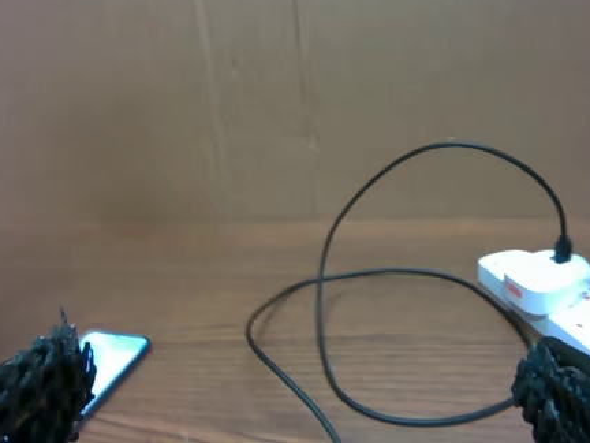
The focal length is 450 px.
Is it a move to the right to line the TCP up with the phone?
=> No.
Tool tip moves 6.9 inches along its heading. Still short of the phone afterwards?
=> Yes.
